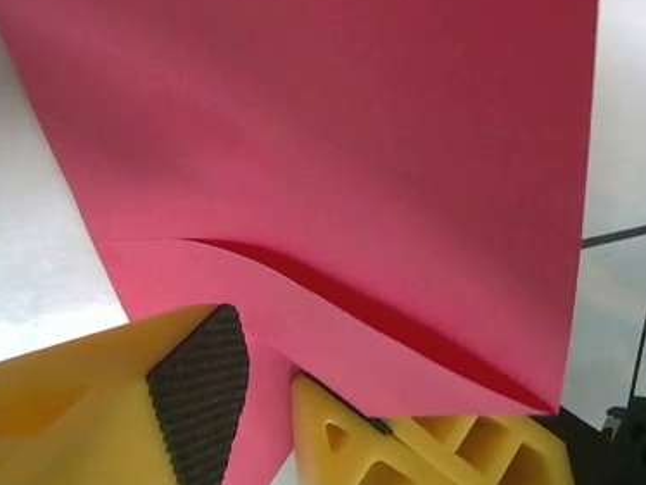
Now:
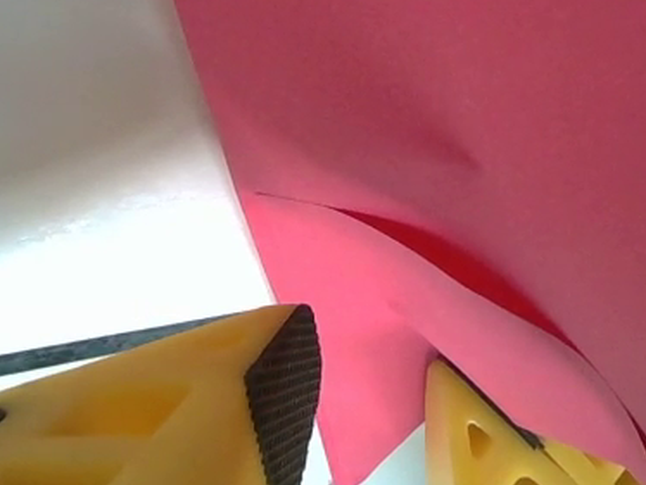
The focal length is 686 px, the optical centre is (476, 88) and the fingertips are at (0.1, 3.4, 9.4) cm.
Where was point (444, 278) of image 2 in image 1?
[294, 292]
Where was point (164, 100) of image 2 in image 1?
[11, 159]
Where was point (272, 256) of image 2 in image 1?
[133, 300]
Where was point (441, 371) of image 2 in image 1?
[302, 385]
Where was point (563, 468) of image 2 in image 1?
[410, 446]
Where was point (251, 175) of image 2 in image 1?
[105, 224]
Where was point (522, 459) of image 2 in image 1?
[374, 446]
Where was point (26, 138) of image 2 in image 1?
out of view
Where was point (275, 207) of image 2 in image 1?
[132, 251]
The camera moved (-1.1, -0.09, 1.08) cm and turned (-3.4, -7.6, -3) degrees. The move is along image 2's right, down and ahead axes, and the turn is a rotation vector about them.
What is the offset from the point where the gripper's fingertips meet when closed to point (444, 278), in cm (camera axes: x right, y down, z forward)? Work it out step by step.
Same point in image 1: (294, 292)
Lens distortion: small
Without the rotation = (294, 292) rotated by (3.4, 7.6, 3) degrees = (382, 237)
Disparity in x = 382 − 444 = -62 px
Pixels from centre = 382 − 476 = -94 px
Depth = (focal length × move right − pixels from centre × move ahead) ÷ disparity = (686 × (-1.1) − (-94) × 1.08) ÷ (-62) = (-754.6 − (-101.52)) ÷ (-62) = -653.08 ÷ (-62) = 10.5 cm
Right of the camera = (x − centre x) × depth ÷ focal length = (444 − 476) × 10.5 ÷ 686 = -0.5 cm
Down from the camera = (y − centre y) × depth ÷ focal length = (278 − 88) × 10.5 ÷ 686 = 2.9 cm
Offset = (right, down, depth) − fingertips = (-0.5, 2.9, 10.5) − (0.1, 3.4, 9.4) = (-0.6, -0.5, 1.1) cm
If I closed now, would that point be between the fingertips? maybe
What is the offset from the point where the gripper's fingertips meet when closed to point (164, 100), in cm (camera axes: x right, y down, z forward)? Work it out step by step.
Same point in image 1: (11, 159)
Lens distortion: small, but the parallax is too slight for a reliable depth
Depth by eye ≈ 11.3 cm
Right of the camera = (x − centre x) × depth ÷ focal length = (164 − 476) × 11.3 ÷ 686 = -5.1 cm
Down from the camera = (y − centre y) × depth ÷ focal length = (100 − 88) × 11.3 ÷ 686 = 0.2 cm
Offset = (right, down, depth) − fingertips = (-5.1, 0.2, 11.3) − (0.1, 3.4, 9.4) = (-5.2, -3.2, 1.9) cm
If I closed now, would that point be between the fingertips? no
